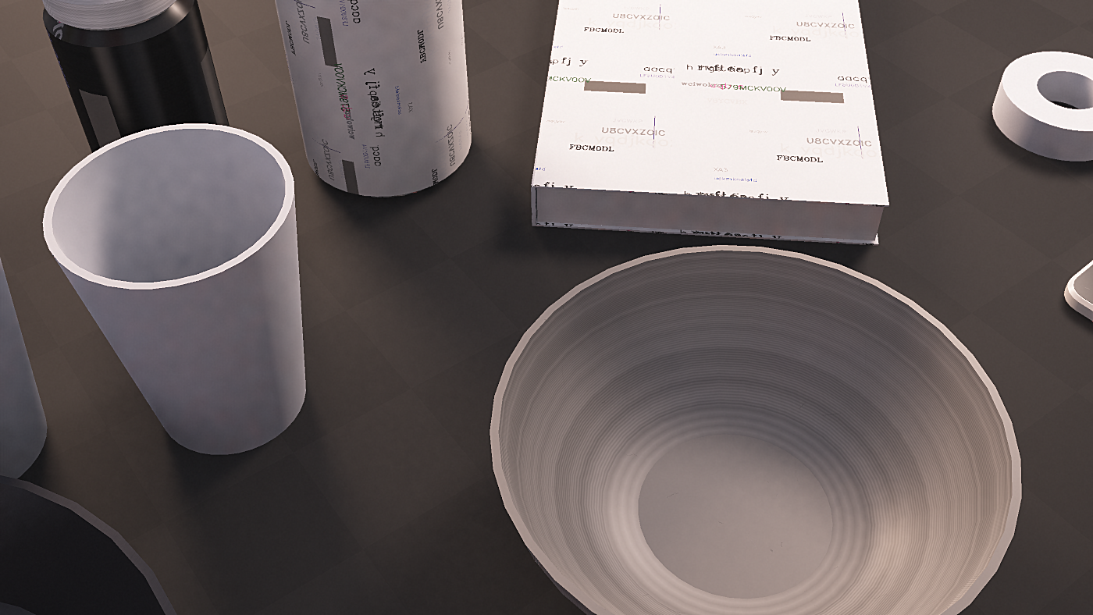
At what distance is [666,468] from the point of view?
464mm

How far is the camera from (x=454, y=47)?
53.8 cm

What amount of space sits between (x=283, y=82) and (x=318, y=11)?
152mm

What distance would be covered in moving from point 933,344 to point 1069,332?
10.8cm

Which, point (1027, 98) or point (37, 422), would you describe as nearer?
point (37, 422)

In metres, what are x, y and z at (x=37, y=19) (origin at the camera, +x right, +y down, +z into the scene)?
(-0.292, -0.165, 0.685)

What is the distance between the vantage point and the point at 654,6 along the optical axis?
64.4cm

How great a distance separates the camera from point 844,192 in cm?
54.0

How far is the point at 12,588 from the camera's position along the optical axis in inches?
16.68

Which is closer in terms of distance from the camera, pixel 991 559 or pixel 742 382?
pixel 991 559

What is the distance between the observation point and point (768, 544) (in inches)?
17.33

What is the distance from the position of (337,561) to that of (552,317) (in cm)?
12.1

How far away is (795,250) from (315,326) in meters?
0.221

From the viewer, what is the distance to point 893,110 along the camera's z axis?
2.037 ft

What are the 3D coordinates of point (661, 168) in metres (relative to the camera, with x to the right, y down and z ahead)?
(0.053, -0.065, 0.553)

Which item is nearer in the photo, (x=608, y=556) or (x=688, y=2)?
(x=608, y=556)

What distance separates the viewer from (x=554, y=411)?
1.487 ft

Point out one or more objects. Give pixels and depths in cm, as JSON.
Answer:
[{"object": "bowl", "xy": [753, 443], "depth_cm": 47.1}]
